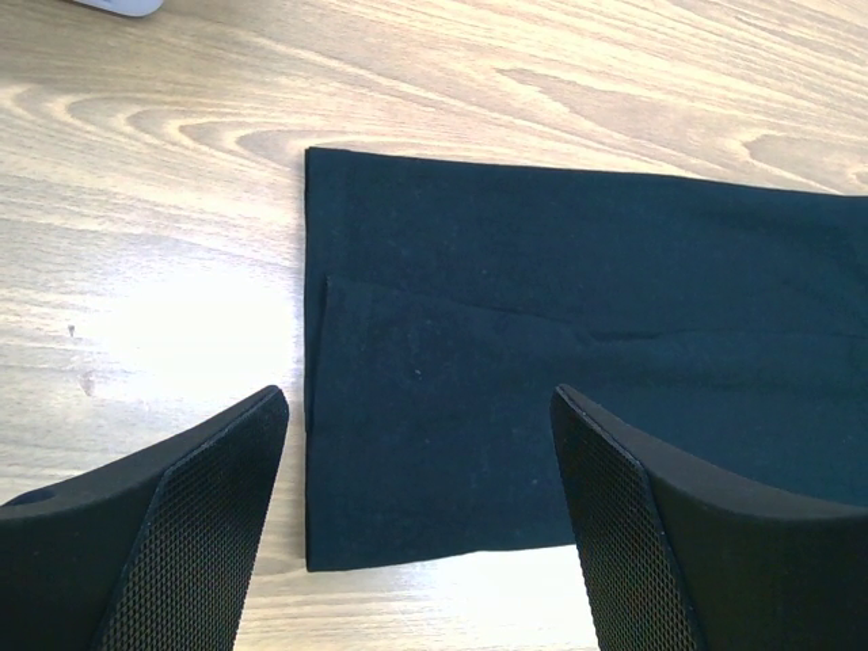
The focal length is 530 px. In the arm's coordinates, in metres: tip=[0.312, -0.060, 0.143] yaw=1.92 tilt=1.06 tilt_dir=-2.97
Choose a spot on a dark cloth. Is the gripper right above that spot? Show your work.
Dark cloth: at (700, 305)
Where the gripper would land: (353, 399)
Error right in the image ≈ 0.226 m
Error up in the image ≈ 0.060 m
Image right, in the arm's axes = (cos(yaw), sin(yaw)) = (cos(1.92), sin(1.92)) = (-0.342, 0.940)
Image up, in the arm's axes = (-sin(yaw), cos(yaw)) = (-0.940, -0.342)
Move = error right * image right + error up * image up = 0.226 * (-0.342, 0.940) + 0.060 * (-0.940, -0.342) = (-0.134, 0.192) m
Goal = tip + move = (0.312, -0.060) + (-0.134, 0.192) = (0.178, 0.132) m
Distance to move = sqrt((-0.134)^2 + 0.192^2) = 0.234 m
Lined up (within 0.02 m)? 0.234 >= 0.02, so no
